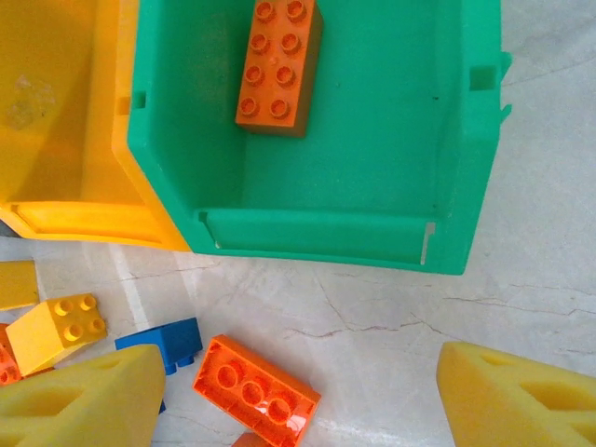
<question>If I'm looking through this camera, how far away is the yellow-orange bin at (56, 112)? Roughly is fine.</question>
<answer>about 22 cm</answer>
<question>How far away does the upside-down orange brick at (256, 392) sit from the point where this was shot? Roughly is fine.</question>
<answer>about 19 cm</answer>
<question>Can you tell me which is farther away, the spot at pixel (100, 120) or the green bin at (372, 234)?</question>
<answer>the spot at pixel (100, 120)</answer>
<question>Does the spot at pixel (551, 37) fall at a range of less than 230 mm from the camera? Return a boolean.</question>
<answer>true</answer>
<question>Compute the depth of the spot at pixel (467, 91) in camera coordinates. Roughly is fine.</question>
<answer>about 10 cm</answer>
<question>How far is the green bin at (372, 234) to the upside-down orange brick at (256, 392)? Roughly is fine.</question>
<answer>about 11 cm</answer>
